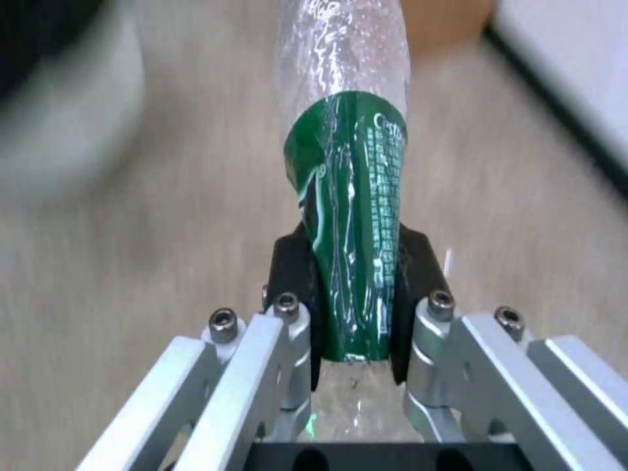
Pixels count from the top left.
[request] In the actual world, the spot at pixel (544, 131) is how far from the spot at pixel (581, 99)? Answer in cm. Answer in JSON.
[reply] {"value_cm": 6.9}
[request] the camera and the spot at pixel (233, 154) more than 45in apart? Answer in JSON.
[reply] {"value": false}
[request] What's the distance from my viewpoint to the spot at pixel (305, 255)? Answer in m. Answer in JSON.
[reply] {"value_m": 0.109}
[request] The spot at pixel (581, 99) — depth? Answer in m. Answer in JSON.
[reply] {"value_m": 0.596}
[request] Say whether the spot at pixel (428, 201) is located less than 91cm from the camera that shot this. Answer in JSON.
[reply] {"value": true}
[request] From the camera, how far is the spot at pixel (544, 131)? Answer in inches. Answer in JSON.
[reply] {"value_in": 25.5}
